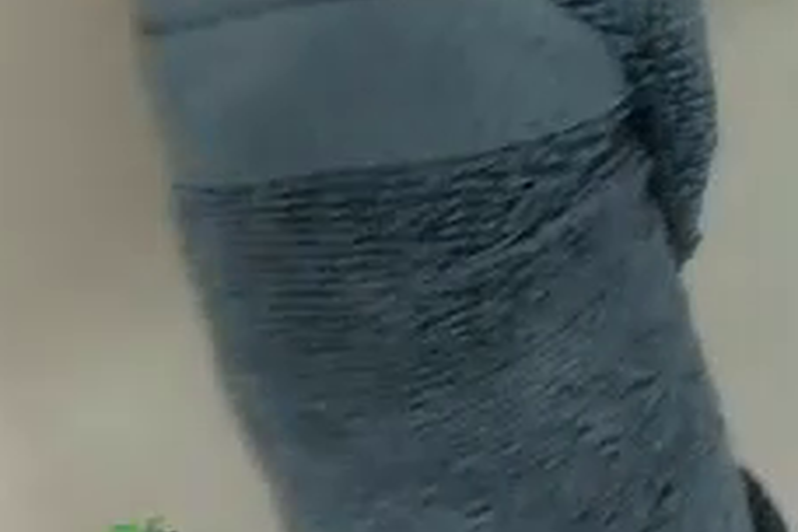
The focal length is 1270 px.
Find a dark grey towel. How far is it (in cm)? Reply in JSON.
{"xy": [425, 19], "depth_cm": 14.4}
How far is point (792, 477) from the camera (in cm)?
27.3
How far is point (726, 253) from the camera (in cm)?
25.2
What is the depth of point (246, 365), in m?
0.175
